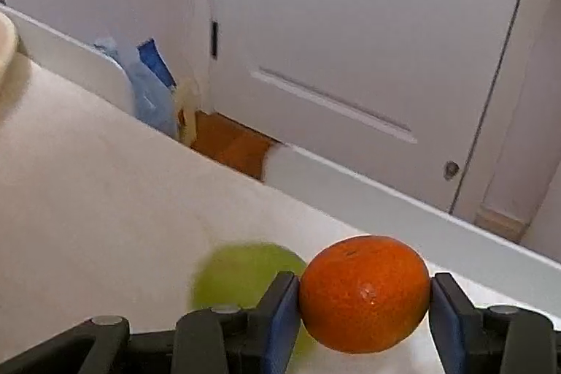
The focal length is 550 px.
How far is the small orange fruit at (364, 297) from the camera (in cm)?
13.8
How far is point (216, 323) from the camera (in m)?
0.094
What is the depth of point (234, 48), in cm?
145.4
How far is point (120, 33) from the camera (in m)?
1.216
